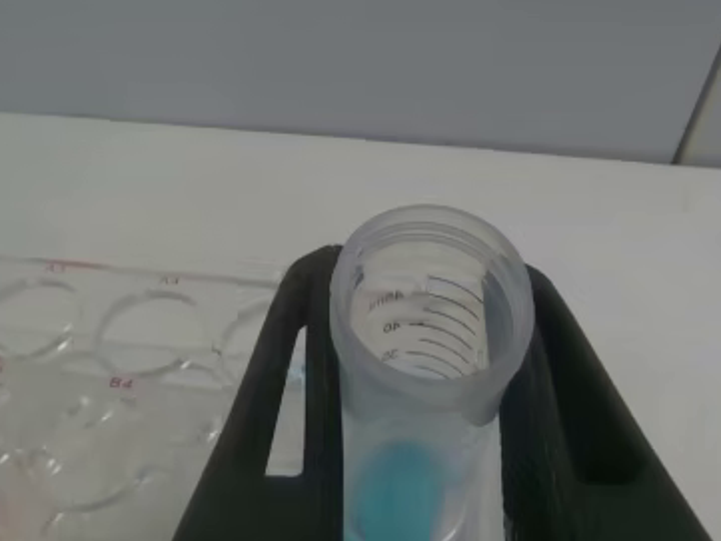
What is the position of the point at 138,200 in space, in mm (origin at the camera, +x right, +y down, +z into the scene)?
(-111, -35, 326)

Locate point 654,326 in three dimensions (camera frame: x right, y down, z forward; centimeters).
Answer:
(12.2, 2.3, 26.8)

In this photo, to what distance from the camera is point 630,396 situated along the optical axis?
0.802ft

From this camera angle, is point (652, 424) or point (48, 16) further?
point (48, 16)

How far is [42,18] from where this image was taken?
1.113 feet

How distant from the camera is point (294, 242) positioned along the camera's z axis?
305 mm

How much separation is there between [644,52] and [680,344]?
14.0cm

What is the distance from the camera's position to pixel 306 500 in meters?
0.077

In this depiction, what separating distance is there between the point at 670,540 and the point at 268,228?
0.848 feet

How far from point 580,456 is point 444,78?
0.276 metres

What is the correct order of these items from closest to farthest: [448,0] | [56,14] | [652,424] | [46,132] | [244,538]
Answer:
[244,538]
[652,424]
[448,0]
[56,14]
[46,132]

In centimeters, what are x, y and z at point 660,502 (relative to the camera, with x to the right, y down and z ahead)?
(3.5, 2.7, 7.5)

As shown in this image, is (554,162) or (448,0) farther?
(554,162)

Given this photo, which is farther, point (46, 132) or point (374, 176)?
point (46, 132)

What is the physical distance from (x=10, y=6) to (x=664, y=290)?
0.348 meters

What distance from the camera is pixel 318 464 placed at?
0.082m

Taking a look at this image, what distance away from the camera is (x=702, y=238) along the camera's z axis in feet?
1.001

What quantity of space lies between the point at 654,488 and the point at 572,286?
21.6 cm

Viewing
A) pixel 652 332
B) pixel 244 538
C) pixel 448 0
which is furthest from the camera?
pixel 448 0

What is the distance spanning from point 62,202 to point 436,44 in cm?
20.1

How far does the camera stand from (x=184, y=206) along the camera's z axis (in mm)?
324

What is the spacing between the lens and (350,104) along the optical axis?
1.147 ft

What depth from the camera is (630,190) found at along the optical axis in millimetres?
330
